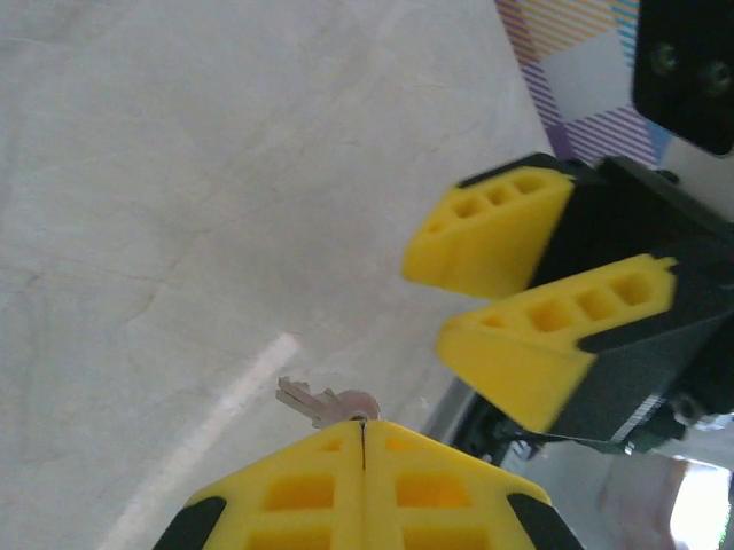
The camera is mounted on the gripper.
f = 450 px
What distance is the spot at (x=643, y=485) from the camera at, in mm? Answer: roughly 601 mm
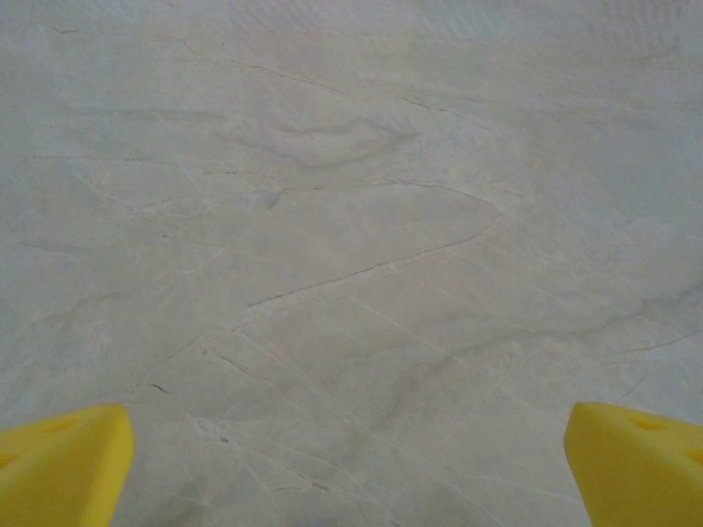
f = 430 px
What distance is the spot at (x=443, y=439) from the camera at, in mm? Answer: roughly 137 mm
